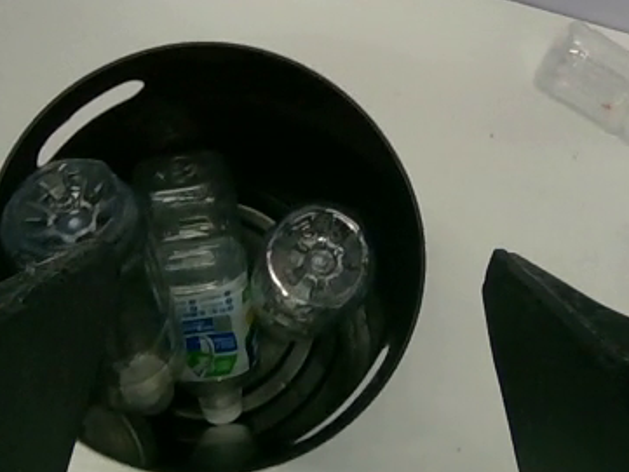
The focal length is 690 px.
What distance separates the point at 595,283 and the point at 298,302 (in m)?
0.36

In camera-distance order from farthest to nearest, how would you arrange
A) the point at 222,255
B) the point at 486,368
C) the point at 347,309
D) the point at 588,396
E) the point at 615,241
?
the point at 615,241
the point at 486,368
the point at 222,255
the point at 347,309
the point at 588,396

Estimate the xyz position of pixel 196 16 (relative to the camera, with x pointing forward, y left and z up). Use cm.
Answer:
(58.6, 10.4, 19.2)

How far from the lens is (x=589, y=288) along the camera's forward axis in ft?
1.93

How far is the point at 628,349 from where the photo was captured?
0.09 metres

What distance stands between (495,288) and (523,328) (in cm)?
2.0

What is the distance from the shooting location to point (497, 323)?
13.9 cm

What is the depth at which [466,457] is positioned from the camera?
1.780 feet

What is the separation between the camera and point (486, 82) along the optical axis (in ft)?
2.02

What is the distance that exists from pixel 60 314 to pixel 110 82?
8.90 inches

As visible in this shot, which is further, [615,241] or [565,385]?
[615,241]

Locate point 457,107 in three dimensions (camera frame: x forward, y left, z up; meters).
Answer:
(0.605, -0.128, 0.116)

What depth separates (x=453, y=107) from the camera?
0.60m

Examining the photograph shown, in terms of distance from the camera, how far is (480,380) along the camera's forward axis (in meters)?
0.56

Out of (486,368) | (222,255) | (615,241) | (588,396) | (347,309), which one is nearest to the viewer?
(588,396)

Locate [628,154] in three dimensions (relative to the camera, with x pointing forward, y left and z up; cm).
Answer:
(62.3, -29.1, 7.6)

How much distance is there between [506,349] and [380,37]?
1.695 ft

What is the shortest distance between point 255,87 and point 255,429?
26.7cm

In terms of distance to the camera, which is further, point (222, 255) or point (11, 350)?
point (222, 255)

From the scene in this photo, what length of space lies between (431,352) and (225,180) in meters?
0.24

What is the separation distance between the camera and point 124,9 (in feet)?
1.90

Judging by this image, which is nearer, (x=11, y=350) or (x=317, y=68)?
(x=11, y=350)

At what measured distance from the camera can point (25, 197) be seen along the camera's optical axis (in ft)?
0.97
